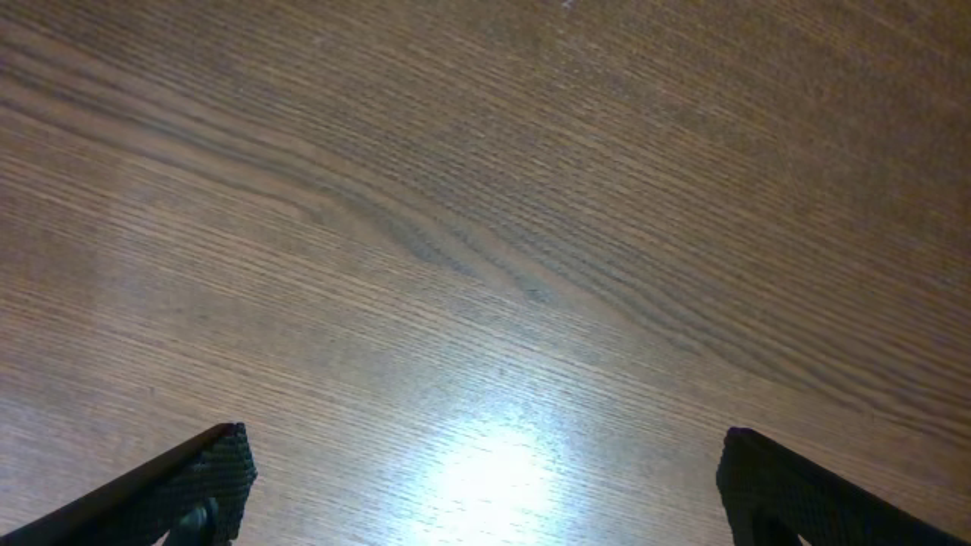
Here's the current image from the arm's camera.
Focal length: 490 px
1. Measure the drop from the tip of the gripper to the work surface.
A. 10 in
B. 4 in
B. 4 in
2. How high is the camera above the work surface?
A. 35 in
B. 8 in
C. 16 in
B. 8 in
